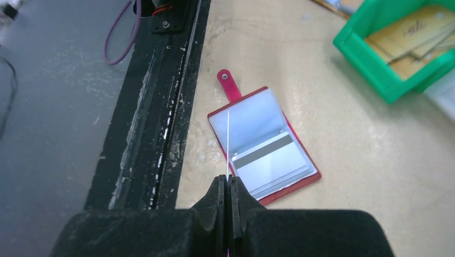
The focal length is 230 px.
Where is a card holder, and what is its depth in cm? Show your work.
Pixel: (270, 161)
Opposite edges: (218, 74), (288, 193)
Size in pixels = sqrt((288 - 218)**2 + (193 - 74)**2) = 138 px
Actual size ~ 19.8 cm
Distance from the camera = focal length * actual size / size in pixels = 230 * 19.8 / 138 = 33.0 cm
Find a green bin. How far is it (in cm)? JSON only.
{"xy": [378, 13], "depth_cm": 31.3}
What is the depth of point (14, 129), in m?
0.452
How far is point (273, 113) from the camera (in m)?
0.318
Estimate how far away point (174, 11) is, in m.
0.464
